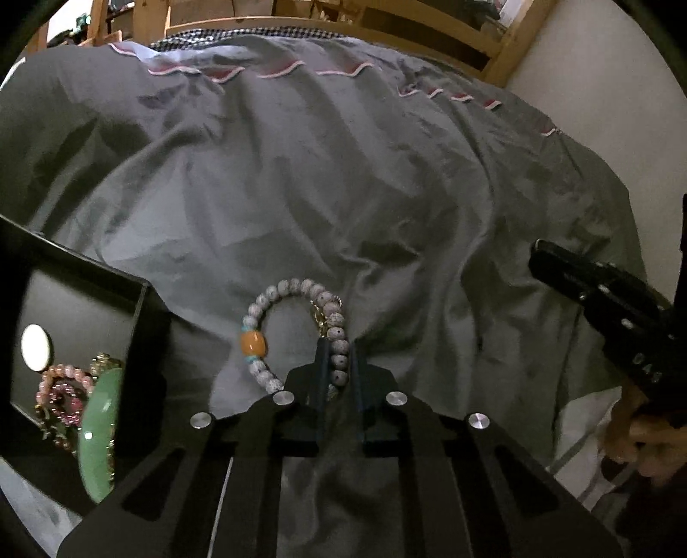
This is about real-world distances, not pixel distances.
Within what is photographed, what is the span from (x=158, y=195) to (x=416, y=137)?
0.22 m

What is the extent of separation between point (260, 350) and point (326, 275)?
5.6 centimetres

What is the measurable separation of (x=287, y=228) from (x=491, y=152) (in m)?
0.28

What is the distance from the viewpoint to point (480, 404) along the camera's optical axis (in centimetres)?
15.5

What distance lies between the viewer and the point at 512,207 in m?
0.24

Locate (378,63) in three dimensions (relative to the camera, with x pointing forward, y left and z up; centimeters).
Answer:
(31.1, -6.0, 35.6)

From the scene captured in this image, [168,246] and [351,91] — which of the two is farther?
[351,91]

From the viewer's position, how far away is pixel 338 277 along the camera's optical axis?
153mm

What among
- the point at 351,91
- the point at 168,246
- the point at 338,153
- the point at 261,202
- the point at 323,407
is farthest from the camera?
the point at 351,91

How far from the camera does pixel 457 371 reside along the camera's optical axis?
0.431ft

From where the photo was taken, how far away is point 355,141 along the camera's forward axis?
0.606ft

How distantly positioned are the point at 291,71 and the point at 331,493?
380 millimetres

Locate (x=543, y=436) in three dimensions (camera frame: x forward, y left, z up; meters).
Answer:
(0.149, -0.175, -0.131)

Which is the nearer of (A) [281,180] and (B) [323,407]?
(B) [323,407]

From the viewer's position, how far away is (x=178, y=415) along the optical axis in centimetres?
10.8

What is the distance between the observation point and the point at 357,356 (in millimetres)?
108

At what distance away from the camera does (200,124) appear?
0.17 m
